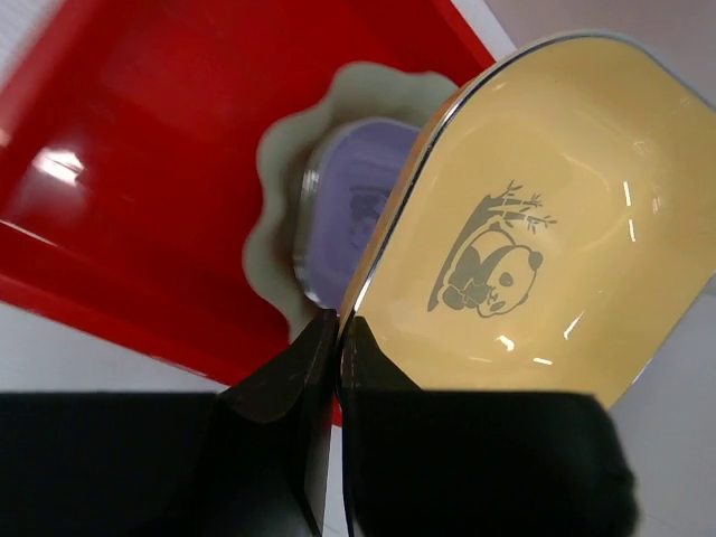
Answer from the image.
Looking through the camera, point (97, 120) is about 263 mm away.
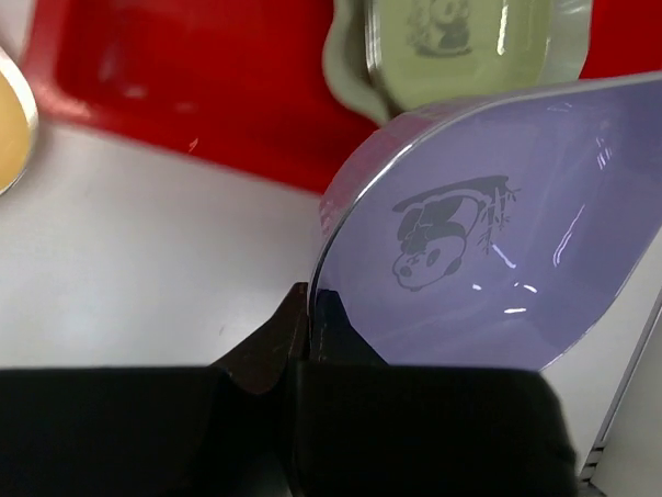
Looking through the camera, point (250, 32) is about 283 mm away.
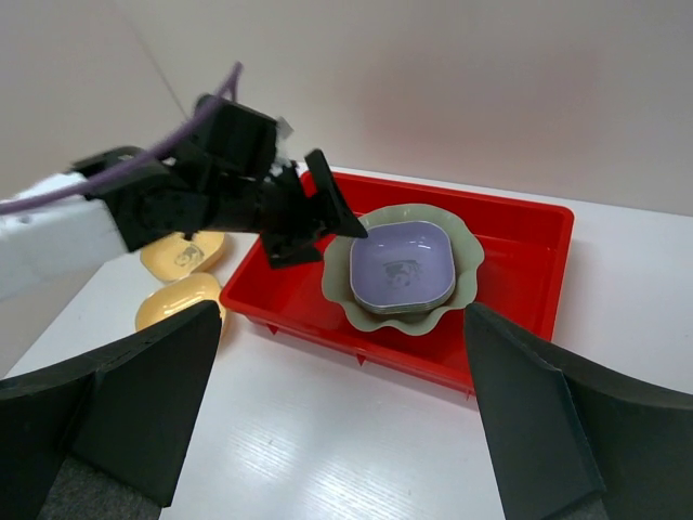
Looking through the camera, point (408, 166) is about 783 mm away.
